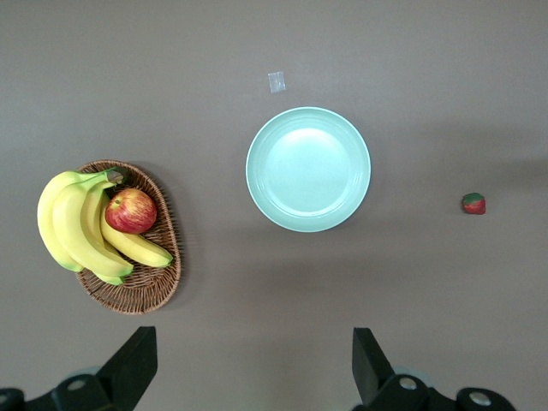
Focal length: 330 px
In gripper-forward terms, how far away is the round mint-green plate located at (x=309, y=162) from the tips? Answer: The approach depth from the fingertips to the round mint-green plate is about 0.387 metres.
Should the end effector go left or right so it's aligned with the round mint-green plate? Answer: The round mint-green plate is positioned to the gripper's right.
